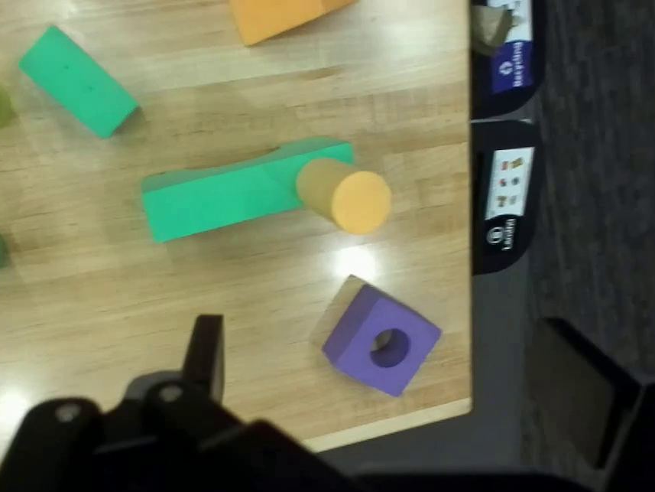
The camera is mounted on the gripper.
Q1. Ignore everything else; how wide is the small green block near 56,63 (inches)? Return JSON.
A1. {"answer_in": 1.4}

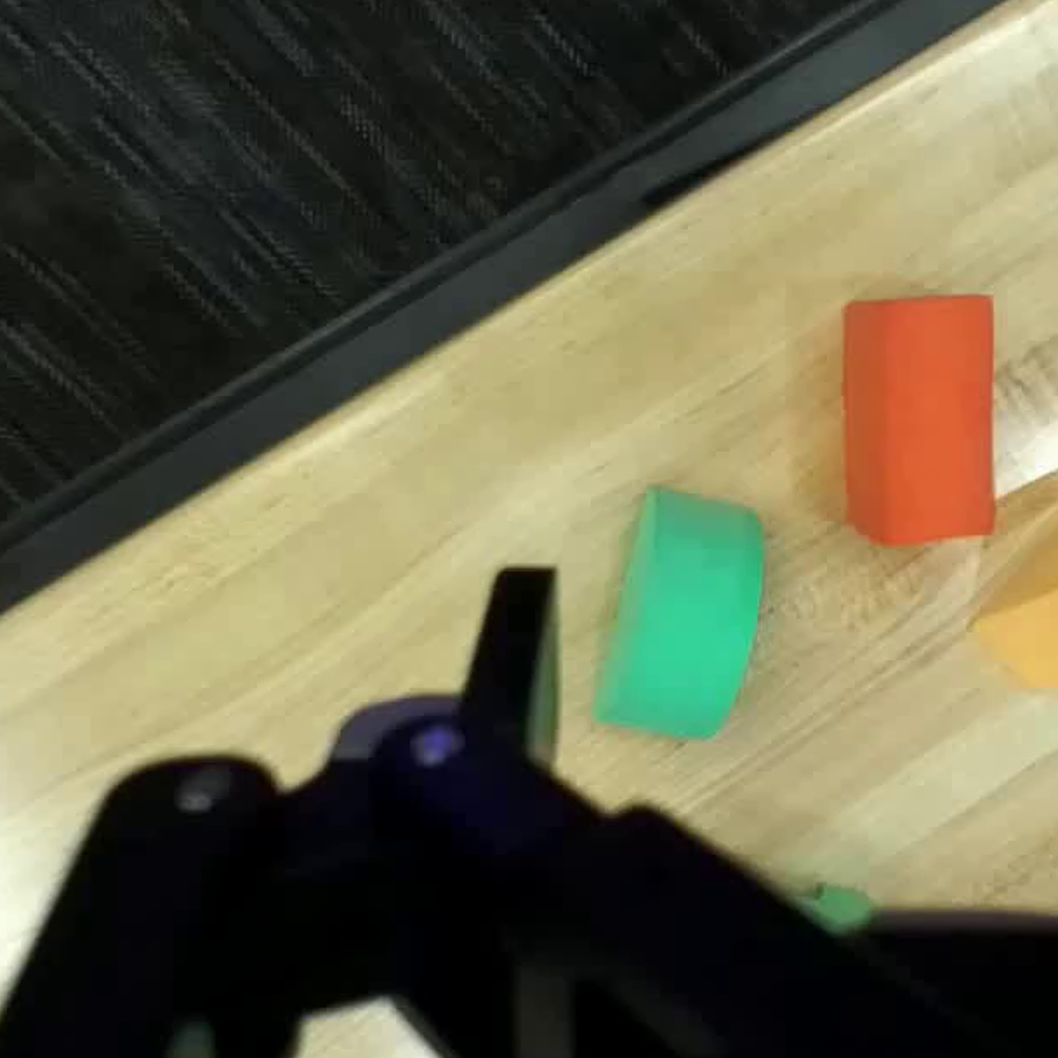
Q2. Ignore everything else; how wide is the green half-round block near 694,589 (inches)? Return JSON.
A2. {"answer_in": 1.6}

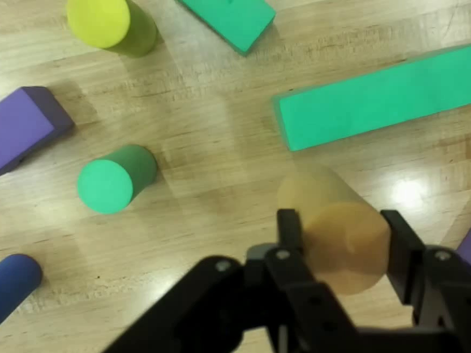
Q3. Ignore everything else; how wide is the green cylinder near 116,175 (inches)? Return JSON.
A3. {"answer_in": 1.4}

